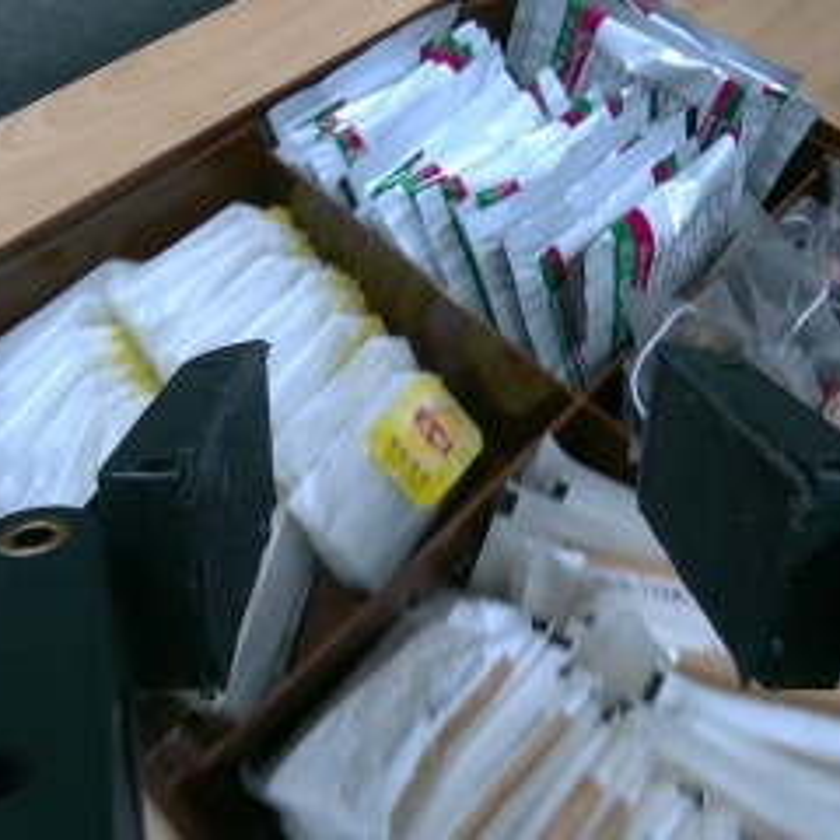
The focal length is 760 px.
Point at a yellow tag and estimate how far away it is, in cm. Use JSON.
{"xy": [425, 432], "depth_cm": 21.2}
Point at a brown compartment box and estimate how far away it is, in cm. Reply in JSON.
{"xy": [134, 218], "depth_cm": 21.2}
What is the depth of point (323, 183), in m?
0.218
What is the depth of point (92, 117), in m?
0.305
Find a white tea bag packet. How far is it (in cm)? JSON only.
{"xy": [372, 491], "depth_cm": 20.1}
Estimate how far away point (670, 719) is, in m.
0.152
